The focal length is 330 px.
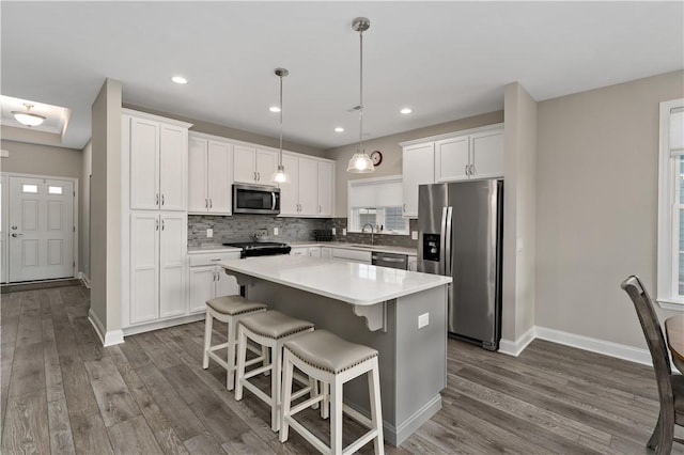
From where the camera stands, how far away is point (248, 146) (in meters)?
4.91

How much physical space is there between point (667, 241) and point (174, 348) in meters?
4.78

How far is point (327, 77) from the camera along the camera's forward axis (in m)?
3.20

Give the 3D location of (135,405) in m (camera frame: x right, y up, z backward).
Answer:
(-1.45, -1.25, -2.29)

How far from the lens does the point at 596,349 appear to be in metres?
3.34

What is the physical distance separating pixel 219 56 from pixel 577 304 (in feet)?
14.0

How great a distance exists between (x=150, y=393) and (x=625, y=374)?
3.92 meters

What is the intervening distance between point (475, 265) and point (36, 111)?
6.58 metres

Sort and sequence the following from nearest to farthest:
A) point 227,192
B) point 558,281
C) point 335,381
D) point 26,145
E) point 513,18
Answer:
point 335,381, point 513,18, point 558,281, point 227,192, point 26,145

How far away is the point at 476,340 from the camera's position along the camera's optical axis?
11.6ft

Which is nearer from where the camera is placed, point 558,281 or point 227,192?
point 558,281

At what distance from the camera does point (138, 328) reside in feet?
12.1

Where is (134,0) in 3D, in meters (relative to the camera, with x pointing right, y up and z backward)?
(-1.33, 1.45, -2.09)

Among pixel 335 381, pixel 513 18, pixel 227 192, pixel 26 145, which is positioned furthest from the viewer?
pixel 26 145

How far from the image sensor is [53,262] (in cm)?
645

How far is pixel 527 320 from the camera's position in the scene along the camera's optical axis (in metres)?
3.57

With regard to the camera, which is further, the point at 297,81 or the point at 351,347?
the point at 297,81

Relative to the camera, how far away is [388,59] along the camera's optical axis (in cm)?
283

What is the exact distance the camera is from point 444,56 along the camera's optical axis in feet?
9.11

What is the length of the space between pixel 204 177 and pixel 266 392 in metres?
3.06

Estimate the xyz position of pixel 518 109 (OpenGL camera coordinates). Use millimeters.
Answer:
(1770, 1182, -3279)

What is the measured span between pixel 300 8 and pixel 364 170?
118 centimetres
